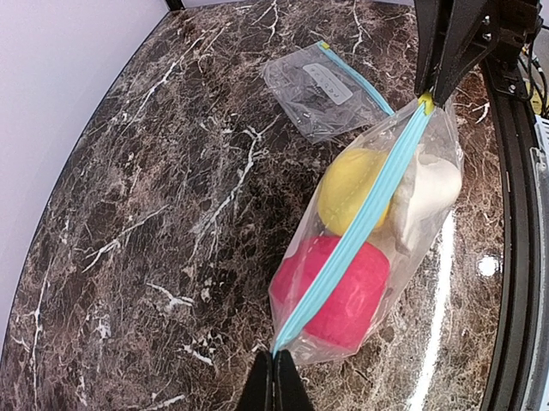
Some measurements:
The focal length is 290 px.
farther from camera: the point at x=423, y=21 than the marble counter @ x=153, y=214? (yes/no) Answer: No.
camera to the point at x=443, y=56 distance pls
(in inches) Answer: 5.0 inches.
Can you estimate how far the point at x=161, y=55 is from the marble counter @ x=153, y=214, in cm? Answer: 37.1 centimetres.
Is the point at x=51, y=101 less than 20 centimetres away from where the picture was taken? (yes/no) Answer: No.
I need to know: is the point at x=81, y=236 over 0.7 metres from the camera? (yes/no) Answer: No.
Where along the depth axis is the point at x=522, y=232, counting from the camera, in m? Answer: 0.259 metres.
